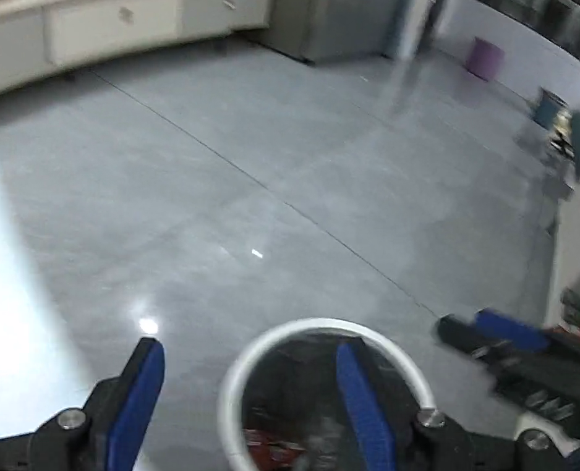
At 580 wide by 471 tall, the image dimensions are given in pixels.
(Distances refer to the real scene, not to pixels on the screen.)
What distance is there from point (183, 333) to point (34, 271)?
14.20 inches

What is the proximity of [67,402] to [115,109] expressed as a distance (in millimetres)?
1277

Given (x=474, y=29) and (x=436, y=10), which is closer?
(x=436, y=10)

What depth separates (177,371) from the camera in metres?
0.622

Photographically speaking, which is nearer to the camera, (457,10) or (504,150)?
(504,150)

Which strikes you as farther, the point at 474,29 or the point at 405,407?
the point at 474,29

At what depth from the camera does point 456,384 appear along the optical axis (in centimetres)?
73.1

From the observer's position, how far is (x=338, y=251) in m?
0.931

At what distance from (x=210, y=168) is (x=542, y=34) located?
370.6cm

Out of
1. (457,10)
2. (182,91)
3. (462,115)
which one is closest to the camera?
(182,91)

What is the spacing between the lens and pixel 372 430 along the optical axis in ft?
0.272

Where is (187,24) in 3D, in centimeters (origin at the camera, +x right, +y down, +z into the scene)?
(-43.7, -95.1, 146.8)

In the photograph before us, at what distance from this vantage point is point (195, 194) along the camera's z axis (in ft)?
3.149

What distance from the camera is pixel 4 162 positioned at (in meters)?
0.881

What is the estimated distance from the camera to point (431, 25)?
286.1 cm

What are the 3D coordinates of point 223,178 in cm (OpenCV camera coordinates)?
(-18.2, -15.9, 103.2)

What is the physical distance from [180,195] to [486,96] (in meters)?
2.688

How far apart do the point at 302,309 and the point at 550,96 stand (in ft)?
9.561

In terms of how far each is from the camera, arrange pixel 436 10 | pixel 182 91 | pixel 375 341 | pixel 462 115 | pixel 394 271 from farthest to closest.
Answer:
pixel 436 10, pixel 462 115, pixel 182 91, pixel 394 271, pixel 375 341

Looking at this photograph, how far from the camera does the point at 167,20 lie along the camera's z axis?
53.99 inches

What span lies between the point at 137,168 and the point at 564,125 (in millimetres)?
2935

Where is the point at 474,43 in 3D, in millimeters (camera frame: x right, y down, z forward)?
(1781, -1797, 2954)

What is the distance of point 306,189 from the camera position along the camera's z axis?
42.56 inches
